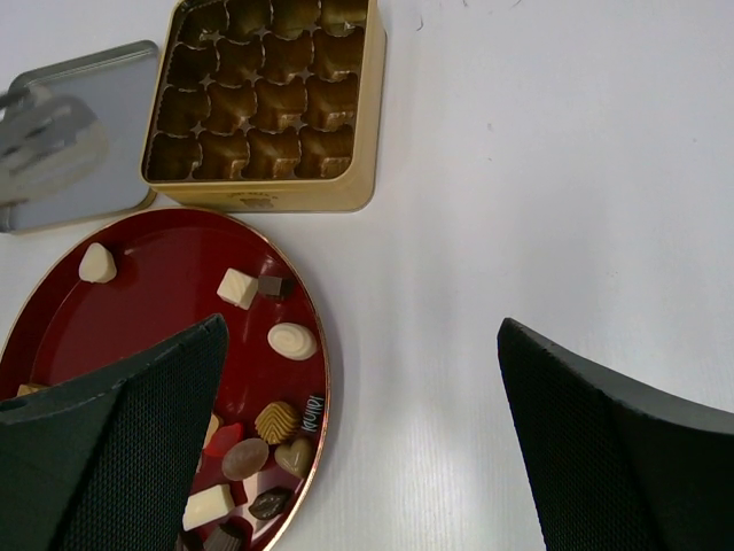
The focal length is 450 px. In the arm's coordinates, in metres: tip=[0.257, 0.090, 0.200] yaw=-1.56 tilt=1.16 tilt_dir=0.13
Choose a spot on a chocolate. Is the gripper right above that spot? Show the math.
Chocolate: at (271, 502)
Where the gripper would land: (431, 368)
Offset right in the image ~ -0.113 m
Offset up in the image ~ -0.093 m
Image right, in the arm's axes = (cos(yaw), sin(yaw)) = (cos(-1.56), sin(-1.56)) = (0.011, -1.000)
Image up, in the arm's axes = (-sin(yaw), cos(yaw)) = (1.000, 0.011)
Move = offset right * image right + offset up * image up = -0.113 * (0.011, -1.000) + (-0.093) * (1.000, 0.011) = (-0.094, 0.112) m
New position = tip + move = (0.257, 0.090) + (-0.094, 0.112) = (0.163, 0.202) m
Distance to move = sqrt((-0.094)**2 + 0.112**2) = 0.146 m
Lined up (within 0.02 m)? 0.146 >= 0.02, so no
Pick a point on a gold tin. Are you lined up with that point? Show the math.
Gold tin: at (266, 109)
Where the gripper would land: (431, 368)
Offset right in the image ~ -0.126 m
Offset up in the image ~ 0.210 m
Image right, in the arm's axes = (cos(yaw), sin(yaw)) = (cos(-1.56), sin(-1.56)) = (0.011, -1.000)
Image up, in the arm's axes = (-sin(yaw), cos(yaw)) = (1.000, 0.011)
Move = offset right * image right + offset up * image up = -0.126 * (0.011, -1.000) + 0.210 * (1.000, 0.011) = (0.209, 0.128) m
New position = tip + move = (0.257, 0.090) + (0.209, 0.128) = (0.466, 0.218) m
Distance to move = sqrt(0.209**2 + 0.128**2) = 0.245 m
Lined up (within 0.02 m)? 0.245 >= 0.02, so no
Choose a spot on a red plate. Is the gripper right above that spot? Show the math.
Red plate: at (75, 327)
Where the gripper would land: (431, 368)
Offset right in the image ~ -0.317 m
Offset up in the image ~ 0.037 m
Image right, in the arm's axes = (cos(yaw), sin(yaw)) = (cos(-1.56), sin(-1.56)) = (0.011, -1.000)
Image up, in the arm's axes = (-sin(yaw), cos(yaw)) = (1.000, 0.011)
Move = offset right * image right + offset up * image up = -0.317 * (0.011, -1.000) + 0.037 * (1.000, 0.011) = (0.034, 0.317) m
New position = tip + move = (0.257, 0.090) + (0.034, 0.317) = (0.291, 0.407) m
Distance to move = sqrt(0.034**2 + 0.317**2) = 0.319 m
Lined up (within 0.02 m)? 0.319 >= 0.02, so no
